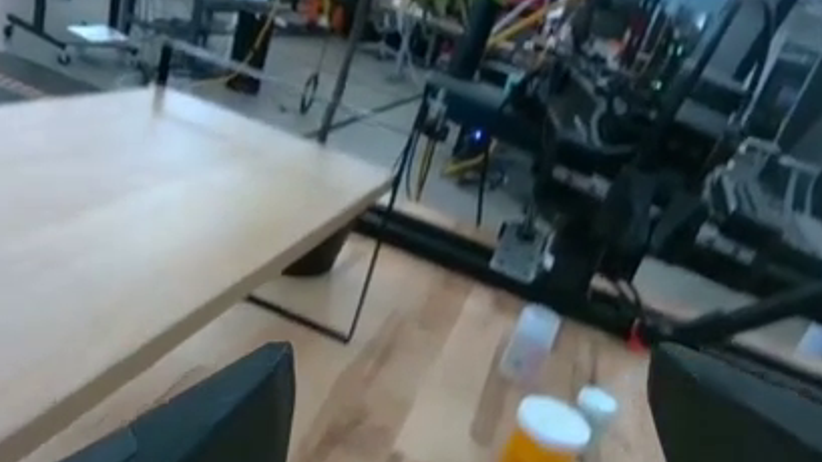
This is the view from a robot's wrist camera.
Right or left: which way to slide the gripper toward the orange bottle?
Right
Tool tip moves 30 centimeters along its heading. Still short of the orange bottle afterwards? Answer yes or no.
No
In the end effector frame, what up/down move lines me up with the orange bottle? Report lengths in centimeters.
Down: 17.0 centimeters
